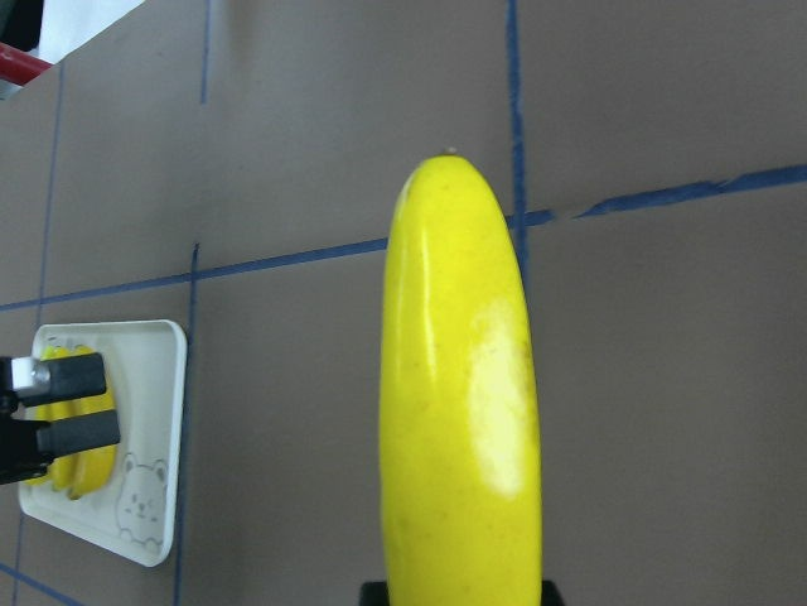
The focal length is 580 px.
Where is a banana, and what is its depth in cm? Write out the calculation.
Position in the image: (458, 423)
Endpoints: (381, 383), (534, 378)
Span in the image = √((534 - 381)² + (383 - 378)²) = 153 px
Real span ≈ 3.5 cm
Depth = focal length · real span / span in the image = 580 · 3.5 / 153 = 13.3 cm
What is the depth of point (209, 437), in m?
0.61
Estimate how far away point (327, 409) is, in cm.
51.3
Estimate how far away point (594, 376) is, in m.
0.38
